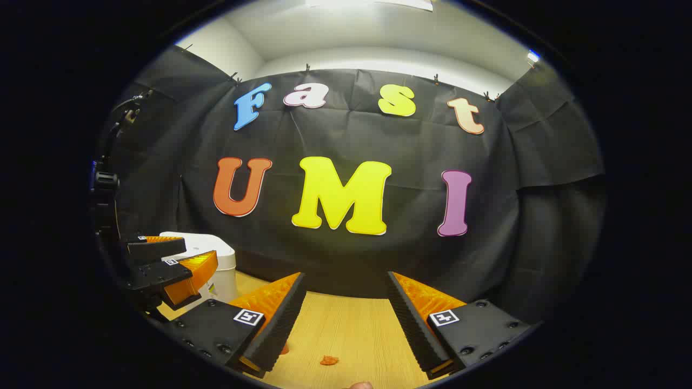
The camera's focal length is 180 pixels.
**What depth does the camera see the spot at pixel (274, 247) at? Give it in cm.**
About 66.7 cm.

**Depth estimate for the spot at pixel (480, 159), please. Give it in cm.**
About 63.8 cm.

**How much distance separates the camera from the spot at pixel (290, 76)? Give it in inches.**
About 32.0 in.

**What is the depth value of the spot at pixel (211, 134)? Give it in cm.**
About 78.7 cm.

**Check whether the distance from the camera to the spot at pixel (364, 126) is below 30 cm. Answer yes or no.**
No.

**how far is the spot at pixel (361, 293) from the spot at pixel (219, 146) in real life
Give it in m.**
About 1.160 m.

